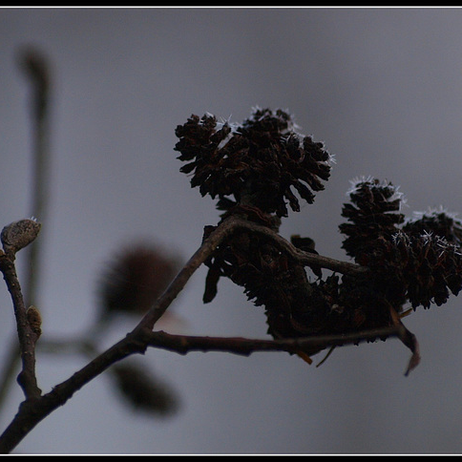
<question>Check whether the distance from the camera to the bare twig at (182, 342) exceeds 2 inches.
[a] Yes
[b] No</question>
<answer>a</answer>
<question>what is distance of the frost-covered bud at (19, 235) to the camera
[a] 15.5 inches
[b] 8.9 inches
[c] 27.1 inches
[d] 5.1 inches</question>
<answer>d</answer>
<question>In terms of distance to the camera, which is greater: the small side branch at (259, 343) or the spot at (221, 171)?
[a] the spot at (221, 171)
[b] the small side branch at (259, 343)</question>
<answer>a</answer>
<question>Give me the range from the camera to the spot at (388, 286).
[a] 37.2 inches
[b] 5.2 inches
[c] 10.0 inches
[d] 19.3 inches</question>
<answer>b</answer>
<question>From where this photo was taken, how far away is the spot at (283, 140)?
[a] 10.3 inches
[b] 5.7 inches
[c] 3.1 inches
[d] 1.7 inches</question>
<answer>b</answer>
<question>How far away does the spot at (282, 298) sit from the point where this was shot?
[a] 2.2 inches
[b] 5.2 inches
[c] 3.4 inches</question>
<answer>b</answer>
